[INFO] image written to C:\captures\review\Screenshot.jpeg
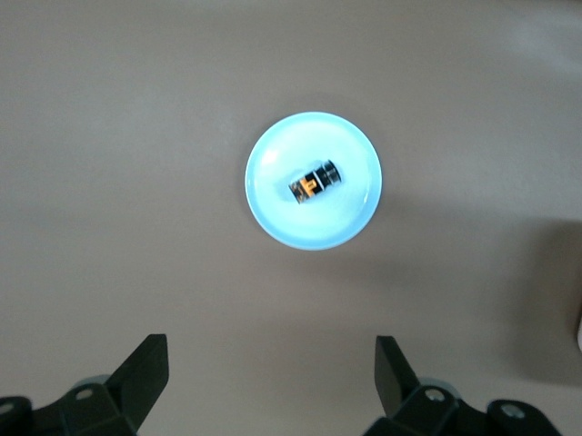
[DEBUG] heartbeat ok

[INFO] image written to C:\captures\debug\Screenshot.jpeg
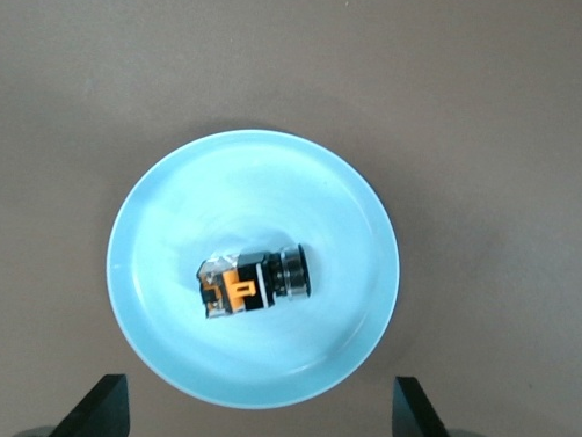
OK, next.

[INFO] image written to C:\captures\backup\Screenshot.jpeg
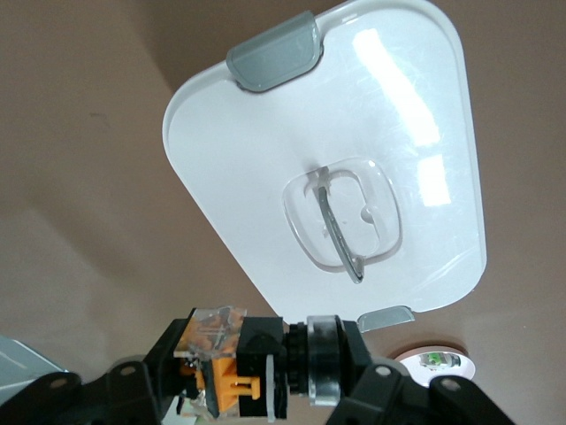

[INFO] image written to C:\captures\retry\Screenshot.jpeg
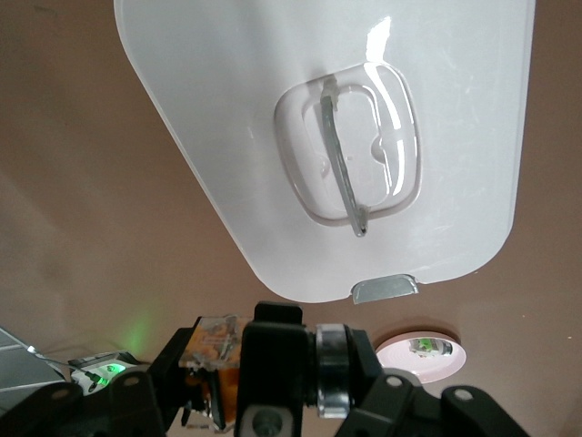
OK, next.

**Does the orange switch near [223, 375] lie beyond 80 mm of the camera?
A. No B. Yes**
B

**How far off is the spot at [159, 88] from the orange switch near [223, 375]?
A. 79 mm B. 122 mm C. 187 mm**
C

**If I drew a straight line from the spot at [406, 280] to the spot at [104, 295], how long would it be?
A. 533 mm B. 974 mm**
A

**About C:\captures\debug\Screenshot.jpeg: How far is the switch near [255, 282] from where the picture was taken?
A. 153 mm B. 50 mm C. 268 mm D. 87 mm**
C

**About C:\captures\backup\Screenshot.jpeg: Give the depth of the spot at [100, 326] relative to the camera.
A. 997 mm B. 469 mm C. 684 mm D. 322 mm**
C

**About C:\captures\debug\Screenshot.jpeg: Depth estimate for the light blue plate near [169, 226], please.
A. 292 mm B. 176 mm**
A

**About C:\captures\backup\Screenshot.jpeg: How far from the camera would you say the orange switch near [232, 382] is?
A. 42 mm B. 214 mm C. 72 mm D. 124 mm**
D

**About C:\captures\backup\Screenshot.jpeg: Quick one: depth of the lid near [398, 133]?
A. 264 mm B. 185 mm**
A

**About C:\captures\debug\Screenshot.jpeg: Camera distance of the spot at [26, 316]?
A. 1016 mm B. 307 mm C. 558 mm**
B

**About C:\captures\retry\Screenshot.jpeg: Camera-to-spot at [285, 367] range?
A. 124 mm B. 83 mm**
A

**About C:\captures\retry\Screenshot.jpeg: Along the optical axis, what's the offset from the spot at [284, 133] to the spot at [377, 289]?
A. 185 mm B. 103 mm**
B

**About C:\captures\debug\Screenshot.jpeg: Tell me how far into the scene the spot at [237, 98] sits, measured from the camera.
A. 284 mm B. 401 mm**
A

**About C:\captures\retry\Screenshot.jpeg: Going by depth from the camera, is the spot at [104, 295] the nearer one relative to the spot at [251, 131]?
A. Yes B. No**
B

